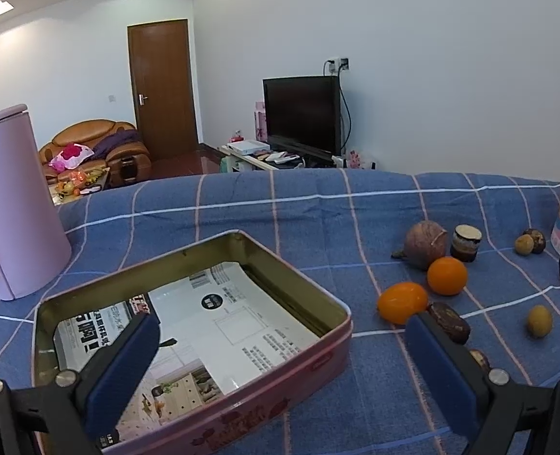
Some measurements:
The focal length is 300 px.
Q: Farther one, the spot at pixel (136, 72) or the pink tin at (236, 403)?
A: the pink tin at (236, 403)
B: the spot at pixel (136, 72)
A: B
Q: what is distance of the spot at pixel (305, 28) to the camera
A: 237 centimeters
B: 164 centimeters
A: B
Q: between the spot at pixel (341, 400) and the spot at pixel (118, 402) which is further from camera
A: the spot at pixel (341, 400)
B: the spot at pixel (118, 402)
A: A
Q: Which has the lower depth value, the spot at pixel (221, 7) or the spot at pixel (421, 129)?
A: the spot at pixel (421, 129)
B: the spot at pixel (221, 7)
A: A
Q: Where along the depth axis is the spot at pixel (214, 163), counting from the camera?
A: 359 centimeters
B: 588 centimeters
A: A
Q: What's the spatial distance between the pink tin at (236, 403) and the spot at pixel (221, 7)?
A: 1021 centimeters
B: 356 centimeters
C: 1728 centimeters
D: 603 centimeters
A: B
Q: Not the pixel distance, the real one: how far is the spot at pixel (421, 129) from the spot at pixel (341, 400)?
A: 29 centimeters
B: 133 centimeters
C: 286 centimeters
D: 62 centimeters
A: B
